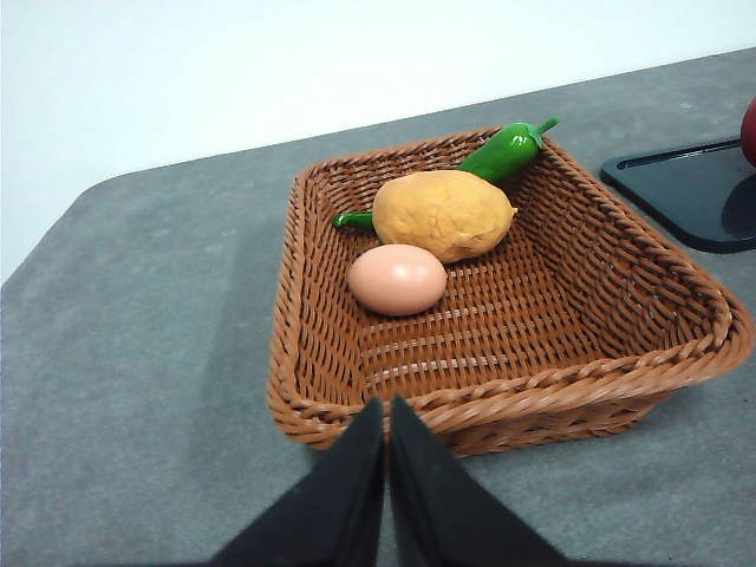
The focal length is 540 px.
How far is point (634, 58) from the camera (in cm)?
73.3
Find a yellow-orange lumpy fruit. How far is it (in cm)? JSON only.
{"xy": [443, 212], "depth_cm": 33.9}
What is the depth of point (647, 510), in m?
0.218
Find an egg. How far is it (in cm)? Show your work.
Position in the image: (398, 279)
Endpoints: (347, 280), (445, 280)
Size in the image = 445 - 347 = 98 px
Actual size ≈ 5.9 cm
Depth = focal length · actual size / size in the image = 540 · 5.9 / 98 = 32.5 cm
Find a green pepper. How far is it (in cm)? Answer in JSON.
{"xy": [503, 151], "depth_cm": 38.7}
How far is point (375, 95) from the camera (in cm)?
69.7
